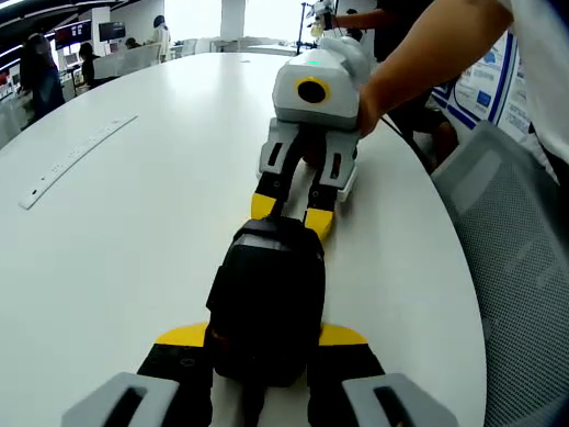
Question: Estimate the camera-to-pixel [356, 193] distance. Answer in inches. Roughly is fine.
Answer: 11 in

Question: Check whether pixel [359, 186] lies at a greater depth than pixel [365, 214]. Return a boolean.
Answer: true

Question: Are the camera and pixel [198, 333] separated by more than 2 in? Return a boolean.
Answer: true

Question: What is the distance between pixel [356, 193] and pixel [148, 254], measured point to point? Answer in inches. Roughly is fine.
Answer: 9 in

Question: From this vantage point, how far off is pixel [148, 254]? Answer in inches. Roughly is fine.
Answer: 7 in

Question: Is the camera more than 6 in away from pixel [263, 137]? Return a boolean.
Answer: true

